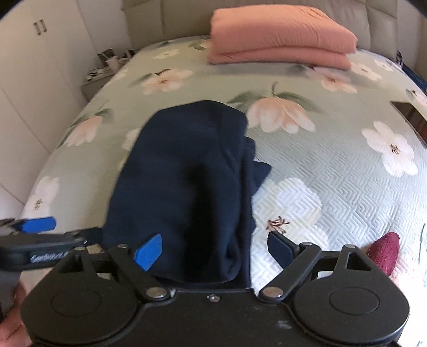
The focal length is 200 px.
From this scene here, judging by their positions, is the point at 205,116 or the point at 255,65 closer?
the point at 205,116

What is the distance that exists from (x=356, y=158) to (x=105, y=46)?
1935 millimetres

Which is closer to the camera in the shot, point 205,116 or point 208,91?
point 205,116

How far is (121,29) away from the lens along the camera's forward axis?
3.564 ft

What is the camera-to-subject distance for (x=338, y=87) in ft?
1.791

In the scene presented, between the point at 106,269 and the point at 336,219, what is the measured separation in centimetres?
33.3

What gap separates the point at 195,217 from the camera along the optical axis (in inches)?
11.55

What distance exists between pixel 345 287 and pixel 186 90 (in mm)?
690

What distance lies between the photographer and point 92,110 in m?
0.673

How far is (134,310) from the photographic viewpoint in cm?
4.5

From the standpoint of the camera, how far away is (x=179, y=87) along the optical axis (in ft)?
2.105

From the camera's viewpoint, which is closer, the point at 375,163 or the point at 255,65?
the point at 375,163

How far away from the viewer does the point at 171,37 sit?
1012 millimetres

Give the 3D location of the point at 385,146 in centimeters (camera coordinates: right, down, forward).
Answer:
(44.9, -10.6, 37.9)

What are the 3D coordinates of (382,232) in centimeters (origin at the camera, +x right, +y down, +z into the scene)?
(29.8, 8.3, 25.6)

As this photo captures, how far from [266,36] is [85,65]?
1501mm

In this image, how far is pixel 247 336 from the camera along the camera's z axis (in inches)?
1.56

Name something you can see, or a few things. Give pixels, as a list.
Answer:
- maroon cloth [384, 253]
